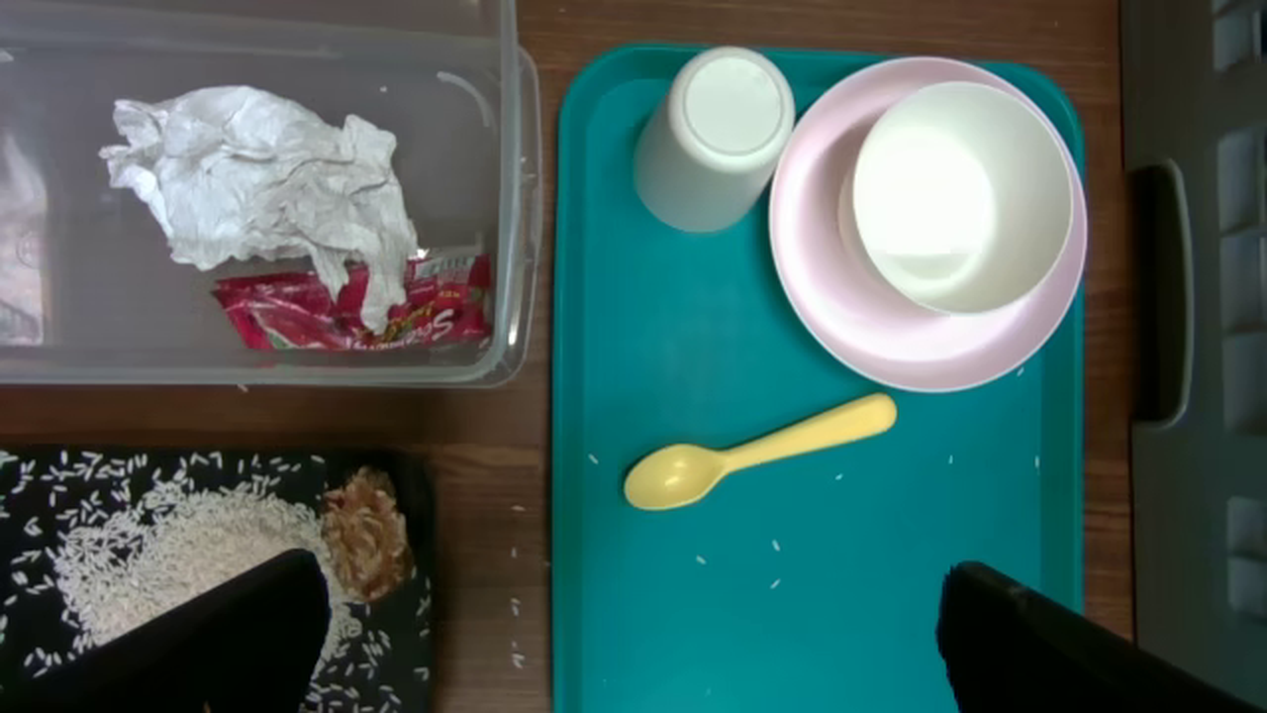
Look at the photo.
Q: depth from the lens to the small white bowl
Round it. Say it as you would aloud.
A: Thirty-eight centimetres
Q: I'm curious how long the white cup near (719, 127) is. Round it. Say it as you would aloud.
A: Ten centimetres
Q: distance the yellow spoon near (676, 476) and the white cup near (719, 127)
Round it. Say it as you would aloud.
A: Eighteen centimetres
